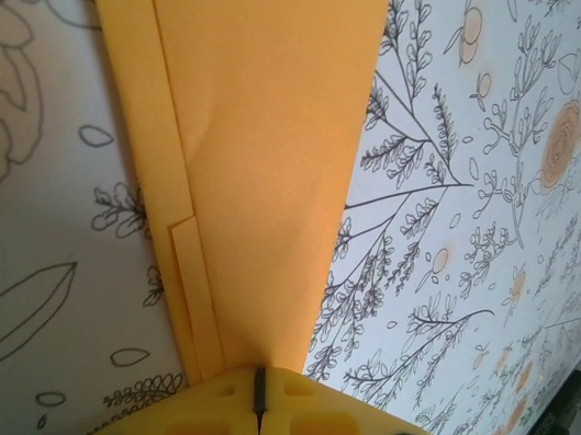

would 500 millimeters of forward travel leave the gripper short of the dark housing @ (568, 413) No.
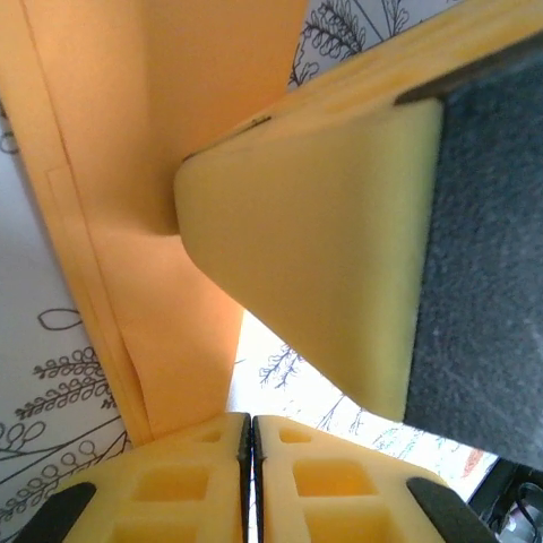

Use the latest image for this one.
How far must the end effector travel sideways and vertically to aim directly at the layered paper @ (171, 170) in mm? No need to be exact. 12 millimeters left / 57 millimeters up.
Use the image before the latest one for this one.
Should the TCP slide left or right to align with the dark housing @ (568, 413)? Right.
